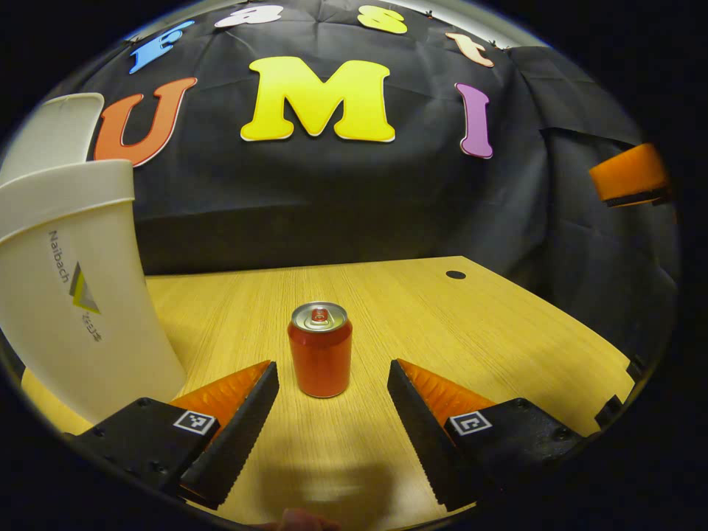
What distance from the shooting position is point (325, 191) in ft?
1.60

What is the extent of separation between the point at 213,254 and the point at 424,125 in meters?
0.63

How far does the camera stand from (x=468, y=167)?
1.827 feet

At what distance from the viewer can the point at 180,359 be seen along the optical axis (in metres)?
0.23

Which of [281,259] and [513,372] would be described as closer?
[513,372]

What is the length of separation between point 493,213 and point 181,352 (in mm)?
860

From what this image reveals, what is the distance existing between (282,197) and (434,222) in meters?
0.40

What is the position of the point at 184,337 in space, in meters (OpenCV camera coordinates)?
(-0.263, 0.126, 0.282)

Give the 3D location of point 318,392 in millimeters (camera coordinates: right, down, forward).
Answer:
(-35, 149, 209)

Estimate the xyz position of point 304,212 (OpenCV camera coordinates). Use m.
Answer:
(-0.109, -0.135, 0.502)

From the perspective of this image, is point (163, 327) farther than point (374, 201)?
No

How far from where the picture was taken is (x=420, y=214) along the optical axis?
1.906 ft

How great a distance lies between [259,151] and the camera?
1.348 ft

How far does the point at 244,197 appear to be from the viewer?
442 millimetres

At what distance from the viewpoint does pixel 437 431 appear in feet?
0.22

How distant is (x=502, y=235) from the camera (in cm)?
68.2

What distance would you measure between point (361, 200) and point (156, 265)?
1.826 feet

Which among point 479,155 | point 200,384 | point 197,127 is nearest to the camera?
point 200,384

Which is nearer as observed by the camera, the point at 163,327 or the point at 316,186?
the point at 163,327

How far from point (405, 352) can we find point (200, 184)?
0.53 metres

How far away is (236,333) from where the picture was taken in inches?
12.38

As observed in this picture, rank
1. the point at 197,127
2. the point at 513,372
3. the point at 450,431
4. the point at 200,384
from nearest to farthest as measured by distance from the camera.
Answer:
the point at 450,431, the point at 200,384, the point at 513,372, the point at 197,127

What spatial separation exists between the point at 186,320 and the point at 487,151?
882 millimetres
